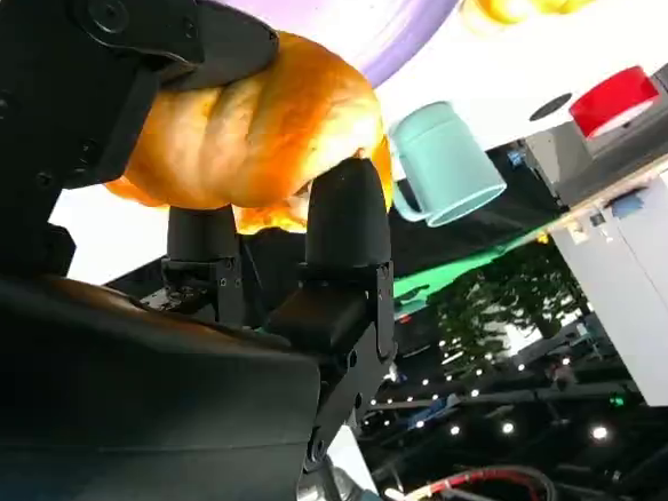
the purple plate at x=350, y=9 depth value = 235 mm
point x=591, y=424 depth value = 4416 mm
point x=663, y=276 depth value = 2028 mm
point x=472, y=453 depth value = 4720 mm
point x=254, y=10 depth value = 212 mm
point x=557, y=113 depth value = 631 mm
